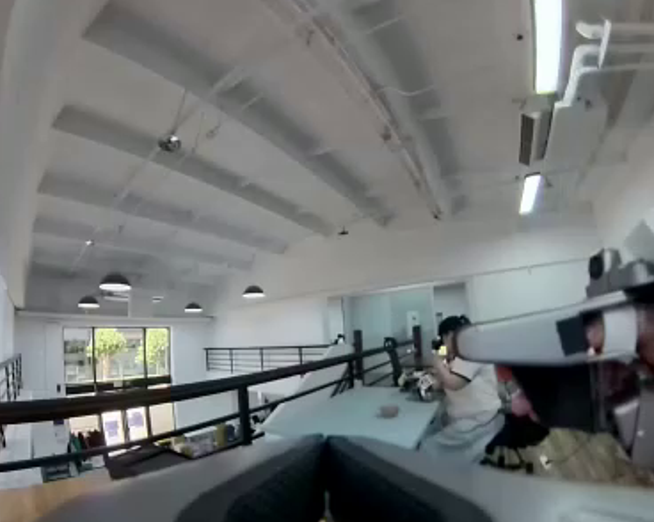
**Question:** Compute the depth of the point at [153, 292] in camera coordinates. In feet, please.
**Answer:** ~21.4 ft.

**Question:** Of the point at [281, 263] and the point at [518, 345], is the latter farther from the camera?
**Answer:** Nope.

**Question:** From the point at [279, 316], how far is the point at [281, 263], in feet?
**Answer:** ~4.8 ft.

